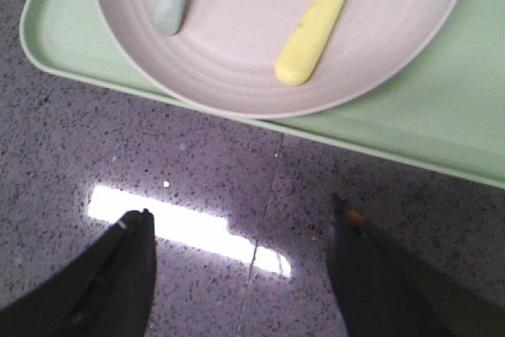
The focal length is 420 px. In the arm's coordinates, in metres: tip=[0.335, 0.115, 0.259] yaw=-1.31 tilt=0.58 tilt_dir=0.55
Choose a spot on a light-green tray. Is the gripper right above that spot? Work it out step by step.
Light-green tray: pixel (435, 118)
Where the gripper would land: (284, 219)
Gap right in the picture ~ 0.091 m
Gap up in the picture ~ 0.057 m
Picture right, in the arm's axes = (cos(yaw), sin(yaw)) = (cos(-1.31), sin(-1.31)) = (0.258, -0.966)
Picture up, in the arm's axes = (-sin(yaw), cos(yaw)) = (0.966, 0.258)
Move = gap right * picture right + gap up * picture up = 0.091 * (0.258, -0.966) + 0.057 * (0.966, 0.258) = (0.079, -0.073) m
New position = tip + move = (0.335, 0.115) + (0.079, -0.073) = (0.414, 0.042) m
Distance to move = sqrt(0.079**2 + (-0.073)**2) = 0.108 m
Lined up (within 0.02 m)? 0.108 >= 0.02, so no
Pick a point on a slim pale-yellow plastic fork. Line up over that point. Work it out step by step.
Slim pale-yellow plastic fork: pixel (302, 52)
Where the gripper would land: (284, 219)
Gap right in the picture ~ 0.017 m
Gap up in the picture ~ 0.099 m
Picture right, in the arm's axes = (cos(yaw), sin(yaw)) = (cos(-1.31), sin(-1.31)) = (0.258, -0.966)
Picture up, in the arm's axes = (-sin(yaw), cos(yaw)) = (0.966, 0.258)
Move = gap right * picture right + gap up * picture up = 0.017 * (0.258, -0.966) + 0.099 * (0.966, 0.258) = (0.100, 0.009) m
New position = tip + move = (0.335, 0.115) + (0.100, 0.009) = (0.435, 0.124) m
Distance to move = sqrt(0.100**2 + 0.009**2) = 0.100 m
Lined up already (within 0.02 m)? 0.100 >= 0.02, so no
